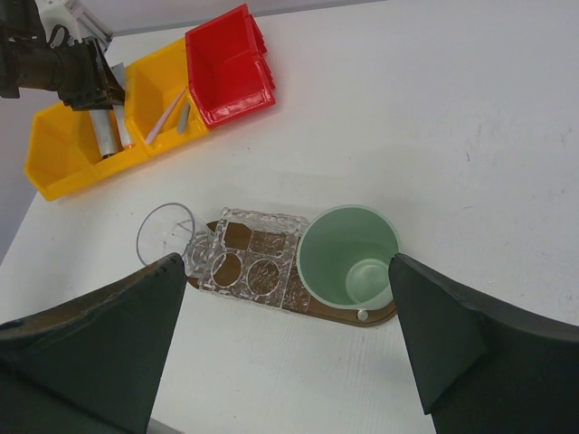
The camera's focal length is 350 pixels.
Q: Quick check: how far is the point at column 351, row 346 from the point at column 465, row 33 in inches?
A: 18.1 inches
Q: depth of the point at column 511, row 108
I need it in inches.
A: 17.2 inches
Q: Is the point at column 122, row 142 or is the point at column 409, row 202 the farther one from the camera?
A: The point at column 122, row 142
